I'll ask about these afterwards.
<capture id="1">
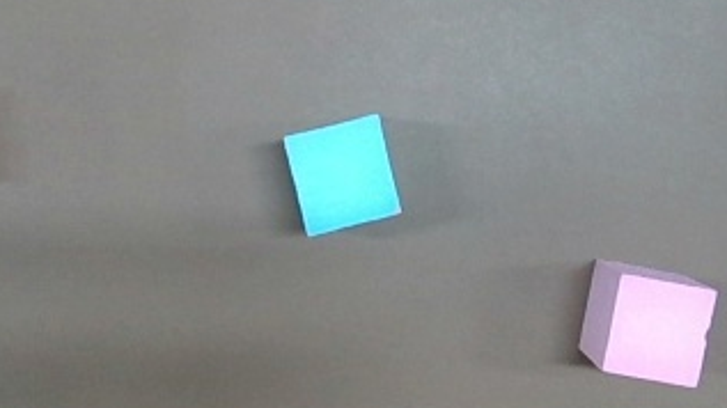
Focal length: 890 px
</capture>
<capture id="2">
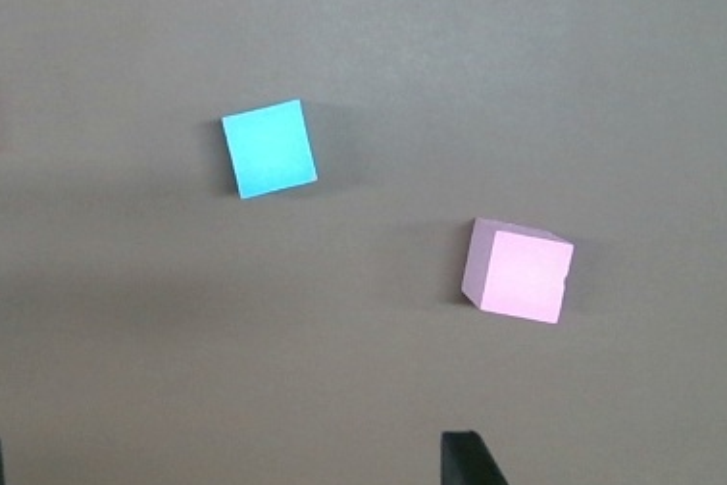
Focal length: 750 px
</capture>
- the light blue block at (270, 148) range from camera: 53.9 centimeters
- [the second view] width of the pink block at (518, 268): 7.5 centimeters
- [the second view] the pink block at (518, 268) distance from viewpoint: 54.9 centimeters
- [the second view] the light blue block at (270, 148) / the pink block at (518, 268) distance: 20.3 centimeters
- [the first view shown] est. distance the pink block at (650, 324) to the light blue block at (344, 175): 20.4 centimeters
